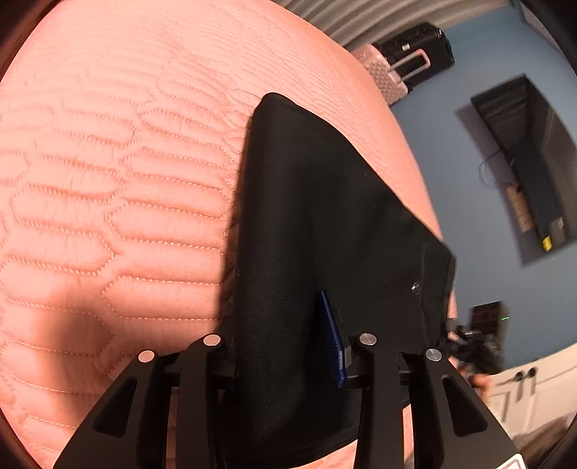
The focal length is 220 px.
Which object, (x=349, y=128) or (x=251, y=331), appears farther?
(x=349, y=128)

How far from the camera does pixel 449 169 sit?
105.9cm

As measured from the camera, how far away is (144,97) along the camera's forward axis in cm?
10.0

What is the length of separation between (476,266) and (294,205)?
51.13 inches

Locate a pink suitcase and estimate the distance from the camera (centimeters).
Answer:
(382, 71), 105.7 centimeters

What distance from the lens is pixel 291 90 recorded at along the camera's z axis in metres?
0.23

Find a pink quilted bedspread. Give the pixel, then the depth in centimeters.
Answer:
[108, 180], 7.8 centimeters

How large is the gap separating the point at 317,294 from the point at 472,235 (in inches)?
50.97

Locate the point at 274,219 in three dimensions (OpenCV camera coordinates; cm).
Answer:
(-0.9, -1.2, 11.7)

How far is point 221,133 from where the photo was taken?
137 millimetres

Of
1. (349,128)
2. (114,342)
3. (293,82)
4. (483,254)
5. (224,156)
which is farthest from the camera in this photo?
(483,254)

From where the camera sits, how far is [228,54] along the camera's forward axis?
17.8 cm

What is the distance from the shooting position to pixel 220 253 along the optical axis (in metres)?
0.11

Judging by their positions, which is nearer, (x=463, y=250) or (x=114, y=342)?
(x=114, y=342)

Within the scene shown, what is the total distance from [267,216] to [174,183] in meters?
0.05

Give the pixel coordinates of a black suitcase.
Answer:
(414, 46)

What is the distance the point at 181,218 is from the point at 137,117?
0.242ft

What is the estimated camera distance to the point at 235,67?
0.579ft

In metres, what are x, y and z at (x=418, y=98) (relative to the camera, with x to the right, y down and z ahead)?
(0.927, -1.043, 1.179)

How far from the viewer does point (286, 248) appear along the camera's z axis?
0.381 feet

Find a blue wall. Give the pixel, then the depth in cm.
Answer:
(451, 162), 104.6 cm
